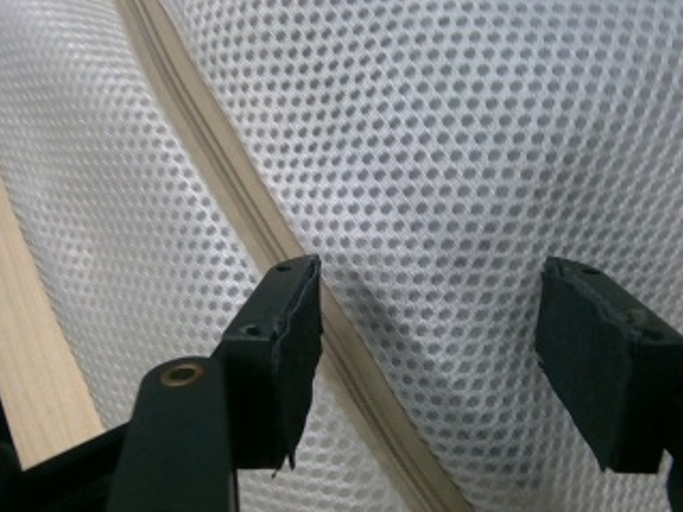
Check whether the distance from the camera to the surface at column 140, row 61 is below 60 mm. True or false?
False
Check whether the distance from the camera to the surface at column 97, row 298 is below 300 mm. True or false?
True
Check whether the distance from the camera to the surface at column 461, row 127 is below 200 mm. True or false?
True
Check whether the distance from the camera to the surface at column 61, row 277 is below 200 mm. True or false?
True
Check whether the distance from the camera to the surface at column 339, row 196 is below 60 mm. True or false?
False
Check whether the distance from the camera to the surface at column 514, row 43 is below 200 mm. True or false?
True
